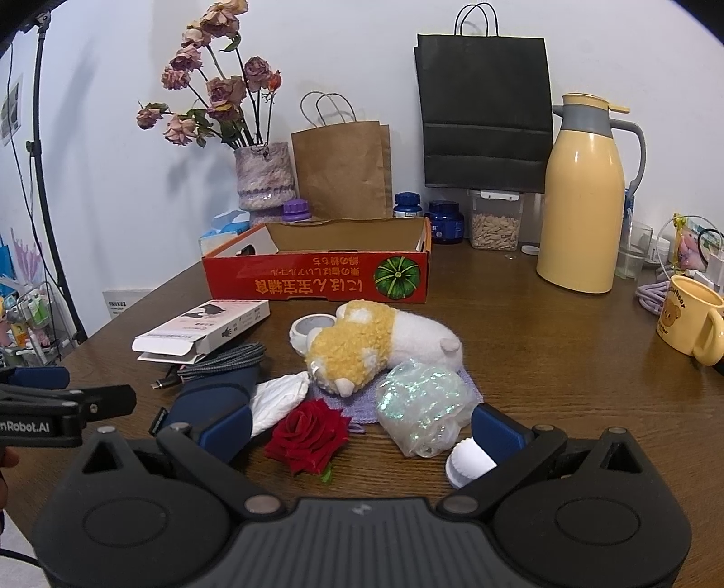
**Question:** Give me the range from the camera to the point at x=207, y=438.
A: 5.7 cm
B: 9.1 cm
C: 3.6 cm
**Answer:** B

**Question:** What depth does the camera see the point at x=358, y=110 at?
A: 37.1 cm
B: 64.1 cm
C: 12.5 cm
D: 21.5 cm
**Answer:** B

**Question:** Quick check: how far is the point at x=202, y=456 from the point at x=533, y=231?
A: 79.0 cm
B: 40.6 cm
C: 20.9 cm
**Answer:** A

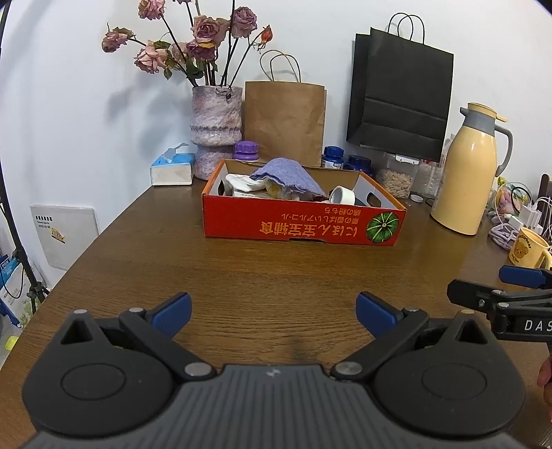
**Question:** Give me the range from the camera to the point at x=110, y=253.
A: 32.8 cm
B: 71.5 cm
**Answer:** A

**Question:** What depth does the camera see the point at x=270, y=322 at?
A: 76.7 cm
B: 25.8 cm
C: 44.4 cm
D: 132.2 cm
**Answer:** B

**Question:** Quick check: how far is the point at x=363, y=162 from the point at x=270, y=322?
A: 27.6 cm
B: 13.8 cm
C: 6.9 cm
D: 55.4 cm
**Answer:** D

